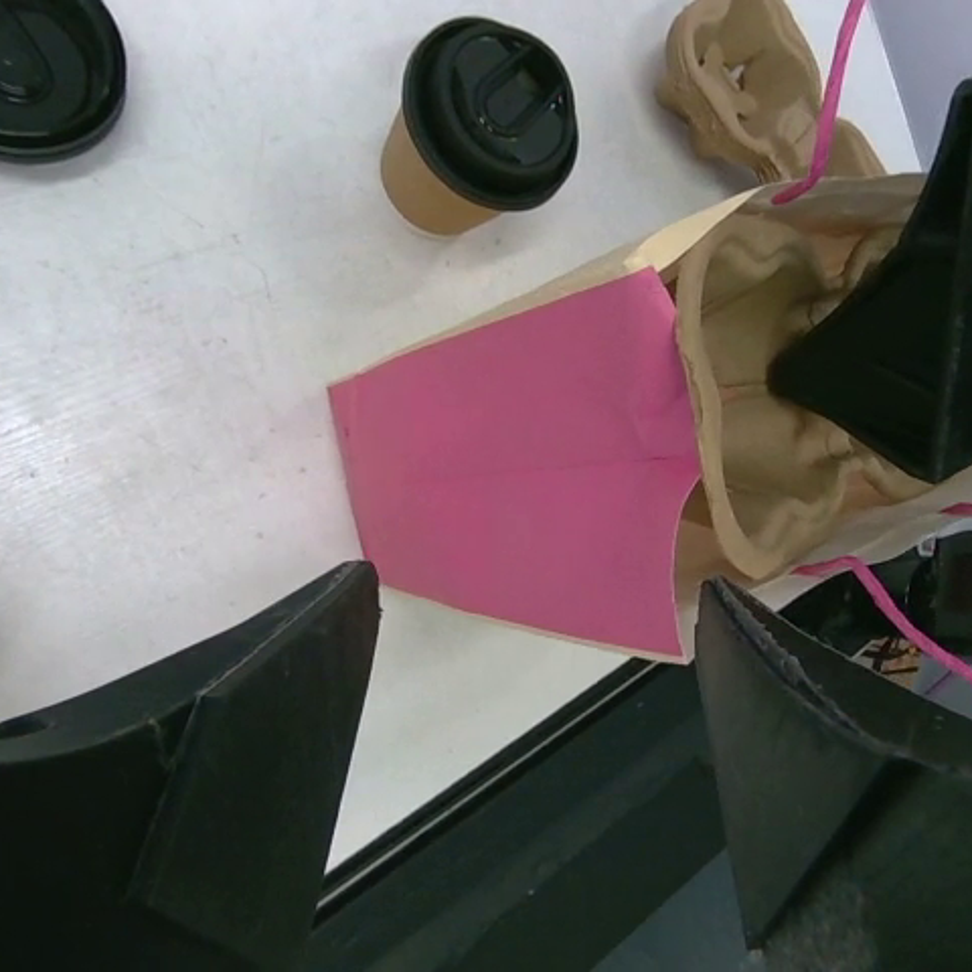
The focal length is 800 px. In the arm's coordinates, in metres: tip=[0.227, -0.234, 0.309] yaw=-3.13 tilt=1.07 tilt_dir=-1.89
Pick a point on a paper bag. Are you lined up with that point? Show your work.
Paper bag: pixel (523, 456)
Going straight down, the gripper lands at: (259, 574)
Offset right in the picture ~ 0.047 m
Offset up in the picture ~ 0.039 m
Picture right, in the arm's axes = (cos(yaw), sin(yaw)) = (cos(-3.13), sin(-3.13)) = (-1.000, -0.012)
Picture up, in the arm's axes = (-sin(yaw), cos(yaw)) = (0.012, -1.000)
Move = offset right * picture right + offset up * picture up = 0.047 * (-1.000, -0.012) + 0.039 * (0.012, -1.000) = (-0.047, -0.040) m
Goal = tip + move = (0.227, -0.234) + (-0.047, -0.040) = (0.180, -0.274) m
Distance to move = sqrt((-0.047)**2 + (-0.040)**2) = 0.062 m
Lined up (within 0.02 m)? 0.062 >= 0.02, so no
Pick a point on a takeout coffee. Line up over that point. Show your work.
Takeout coffee: pixel (482, 146)
Going straight down, the gripper lands at: (259, 574)
Offset right in the picture ~ 0.067 m
Offset up in the picture ~ 0.193 m
Picture right, in the arm's axes = (cos(yaw), sin(yaw)) = (cos(-3.13), sin(-3.13)) = (-1.000, -0.012)
Picture up, in the arm's axes = (-sin(yaw), cos(yaw)) = (0.012, -1.000)
Move = offset right * picture right + offset up * picture up = 0.067 * (-1.000, -0.012) + 0.193 * (0.012, -1.000) = (-0.065, -0.194) m
Goal = tip + move = (0.227, -0.234) + (-0.065, -0.194) = (0.162, -0.428) m
Distance to move = sqrt((-0.065)**2 + (-0.194)**2) = 0.205 m
Lined up before moving (within 0.02 m)? 0.205 >= 0.02, so no
